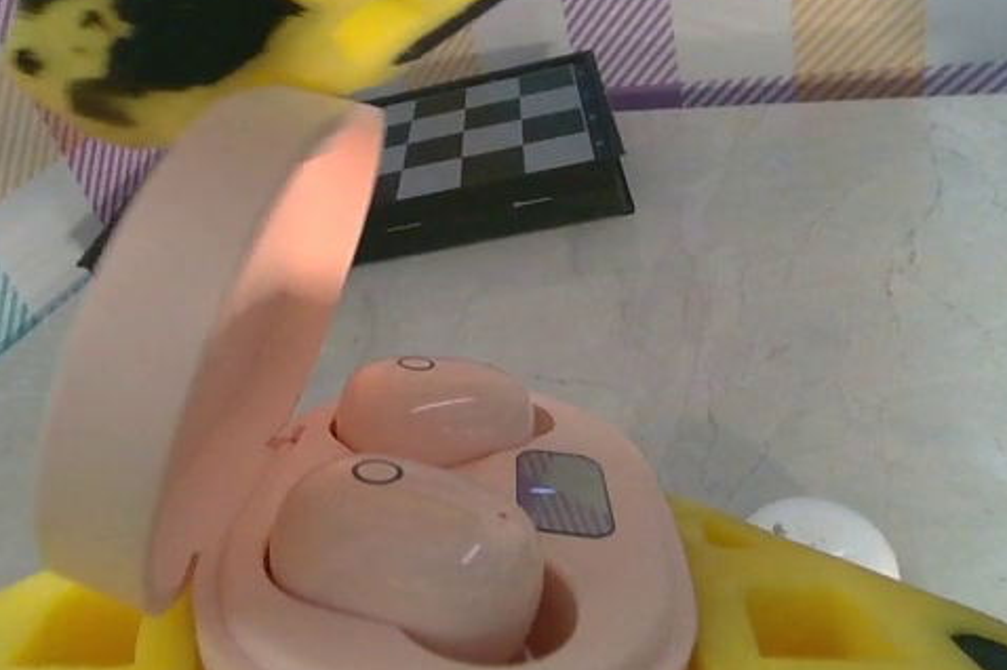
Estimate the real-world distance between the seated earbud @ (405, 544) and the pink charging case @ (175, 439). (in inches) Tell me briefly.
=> My estimate is 0.8 in.
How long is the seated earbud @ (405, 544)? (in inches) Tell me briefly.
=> Around 0.8 in long.
